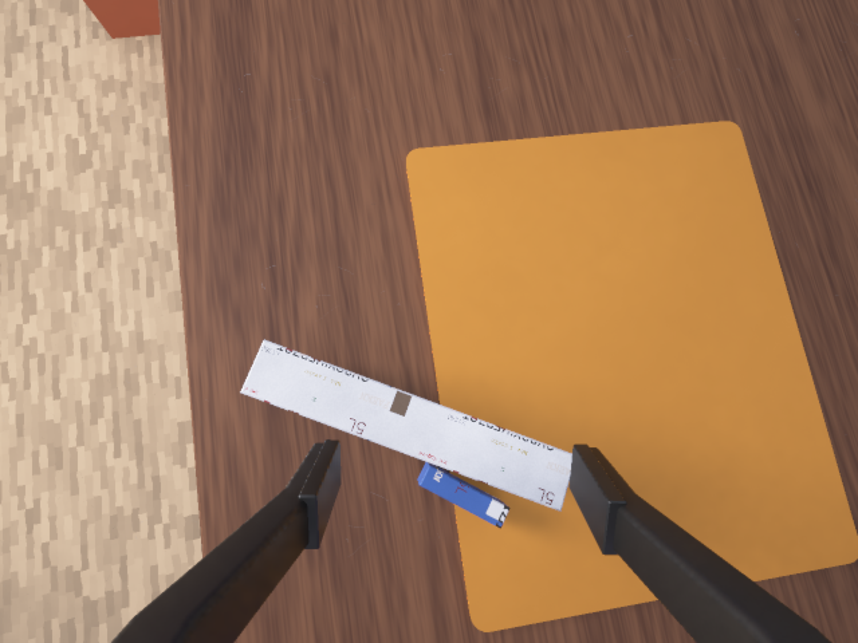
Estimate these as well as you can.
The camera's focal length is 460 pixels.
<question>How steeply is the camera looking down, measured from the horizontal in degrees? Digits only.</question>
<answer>78</answer>
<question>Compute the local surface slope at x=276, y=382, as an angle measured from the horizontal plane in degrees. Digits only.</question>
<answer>0</answer>
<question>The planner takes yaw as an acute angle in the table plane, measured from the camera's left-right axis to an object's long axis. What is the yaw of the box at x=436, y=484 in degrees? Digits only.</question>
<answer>27</answer>
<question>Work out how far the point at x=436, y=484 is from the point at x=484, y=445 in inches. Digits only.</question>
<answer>3.0</answer>
